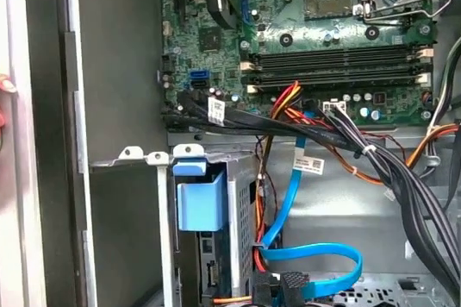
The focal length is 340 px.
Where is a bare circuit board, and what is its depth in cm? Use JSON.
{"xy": [291, 27], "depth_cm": 30.9}
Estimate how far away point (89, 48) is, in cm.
20.7
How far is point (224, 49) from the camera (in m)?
0.322
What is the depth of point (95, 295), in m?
0.190
